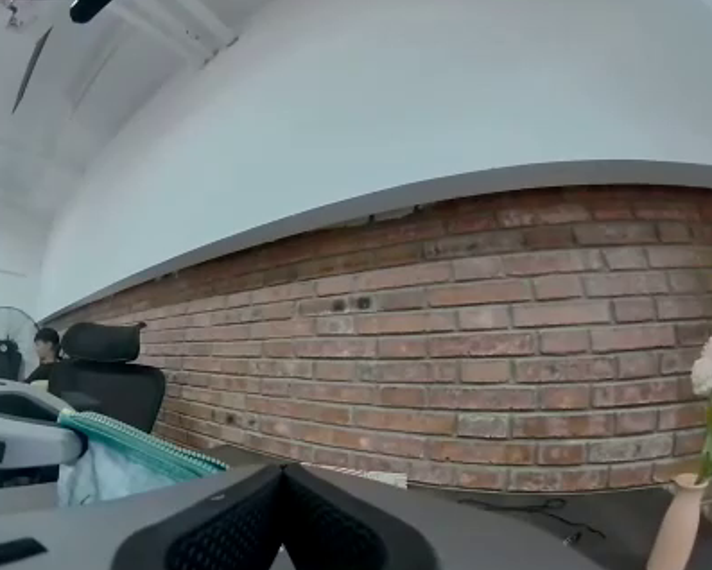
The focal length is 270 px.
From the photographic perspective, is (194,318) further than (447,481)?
Yes

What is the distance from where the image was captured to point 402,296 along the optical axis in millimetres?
695

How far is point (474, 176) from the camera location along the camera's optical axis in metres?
0.586

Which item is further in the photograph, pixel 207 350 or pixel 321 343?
pixel 207 350

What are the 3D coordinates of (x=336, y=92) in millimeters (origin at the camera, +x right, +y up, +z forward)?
(-35, 601, 783)

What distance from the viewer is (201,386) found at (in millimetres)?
845

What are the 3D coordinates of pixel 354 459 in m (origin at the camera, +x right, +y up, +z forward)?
(0.013, -0.442, 0.610)

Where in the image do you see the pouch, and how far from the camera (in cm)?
(131, 456), 12.0 cm

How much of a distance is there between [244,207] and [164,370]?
0.805m

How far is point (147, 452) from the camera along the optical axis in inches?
4.88

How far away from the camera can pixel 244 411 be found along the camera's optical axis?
29.66 inches

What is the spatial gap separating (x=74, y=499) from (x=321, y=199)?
71.1cm

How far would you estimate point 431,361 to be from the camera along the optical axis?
62.9 centimetres

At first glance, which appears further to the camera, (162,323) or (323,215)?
(162,323)

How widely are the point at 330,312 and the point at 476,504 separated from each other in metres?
0.576

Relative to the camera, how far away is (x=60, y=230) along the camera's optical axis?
84.60 inches

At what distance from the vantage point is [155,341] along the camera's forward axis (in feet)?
3.345

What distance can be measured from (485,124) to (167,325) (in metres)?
1.323
